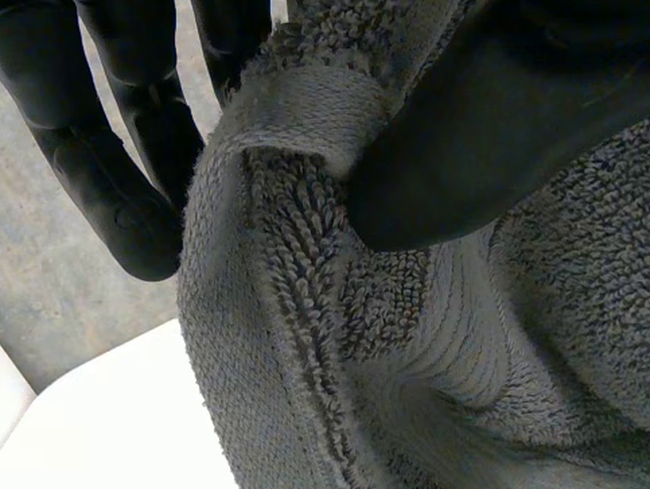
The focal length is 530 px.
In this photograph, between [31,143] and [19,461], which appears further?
[31,143]

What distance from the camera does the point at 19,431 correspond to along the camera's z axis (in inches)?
19.38

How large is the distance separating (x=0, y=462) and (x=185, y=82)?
0.409 metres

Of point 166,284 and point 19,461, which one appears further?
point 166,284

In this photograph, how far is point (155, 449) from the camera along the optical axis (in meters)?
0.359

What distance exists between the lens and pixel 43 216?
1.848ft

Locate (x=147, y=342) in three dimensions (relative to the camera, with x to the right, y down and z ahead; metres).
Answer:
(-0.198, 0.109, 0.573)

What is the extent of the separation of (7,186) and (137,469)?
364 mm

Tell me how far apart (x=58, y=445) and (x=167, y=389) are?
10.3 cm

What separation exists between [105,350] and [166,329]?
3.42 inches

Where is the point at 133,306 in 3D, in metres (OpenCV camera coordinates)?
(-0.223, 0.073, 0.604)

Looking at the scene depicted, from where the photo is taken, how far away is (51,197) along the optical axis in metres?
0.561

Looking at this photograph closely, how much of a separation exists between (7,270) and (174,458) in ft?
1.176

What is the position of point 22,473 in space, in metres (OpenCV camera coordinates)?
(-0.246, 0.186, 0.403)

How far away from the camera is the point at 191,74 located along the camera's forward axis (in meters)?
0.563

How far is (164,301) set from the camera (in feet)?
1.999

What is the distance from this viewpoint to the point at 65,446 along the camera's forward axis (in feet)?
1.373

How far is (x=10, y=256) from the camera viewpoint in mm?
564

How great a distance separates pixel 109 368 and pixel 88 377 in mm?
28

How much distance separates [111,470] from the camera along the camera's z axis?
356 mm
